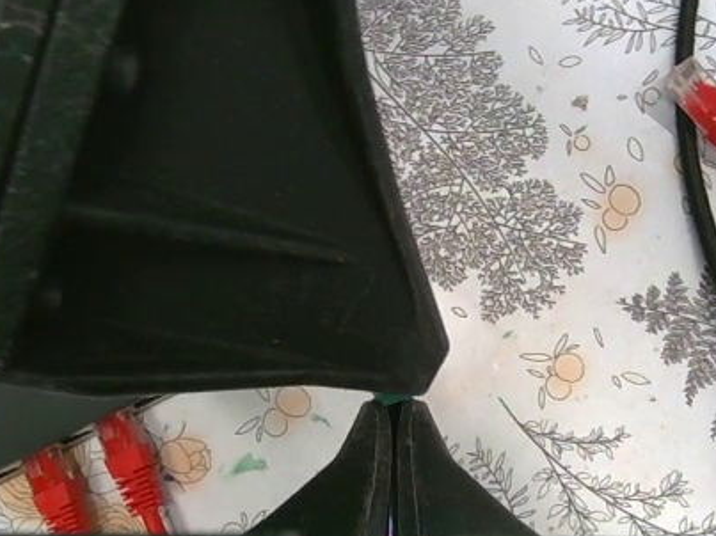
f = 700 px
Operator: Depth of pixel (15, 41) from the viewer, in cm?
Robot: Approximately 7.1cm.
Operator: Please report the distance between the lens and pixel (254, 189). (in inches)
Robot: Approximately 4.0in.
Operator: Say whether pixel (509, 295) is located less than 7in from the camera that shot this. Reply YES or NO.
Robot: NO.
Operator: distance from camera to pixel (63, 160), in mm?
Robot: Approximately 77mm.
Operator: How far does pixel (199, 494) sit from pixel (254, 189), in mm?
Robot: Approximately 171mm.
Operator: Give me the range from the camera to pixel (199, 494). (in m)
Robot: Approximately 0.242m.
